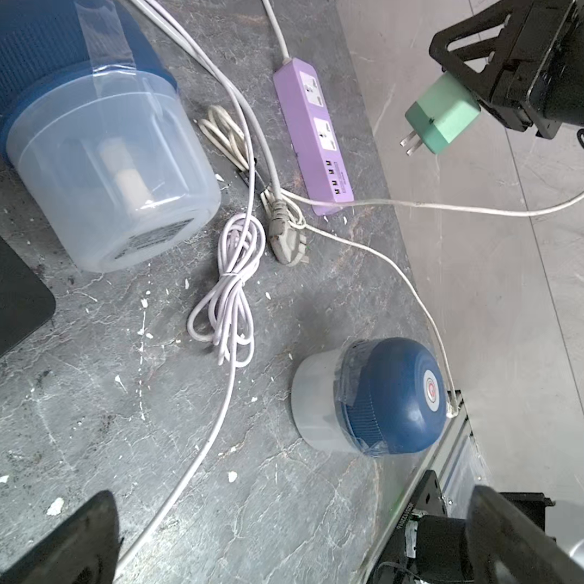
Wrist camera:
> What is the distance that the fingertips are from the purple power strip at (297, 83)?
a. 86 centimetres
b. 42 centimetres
b.
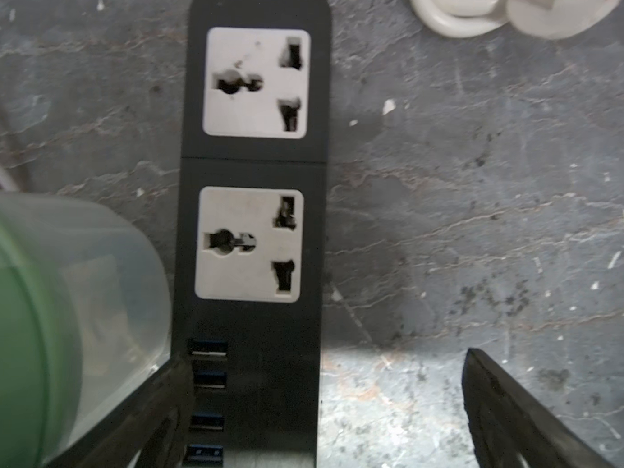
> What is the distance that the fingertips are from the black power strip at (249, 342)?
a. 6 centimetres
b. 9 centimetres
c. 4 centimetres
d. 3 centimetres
d.
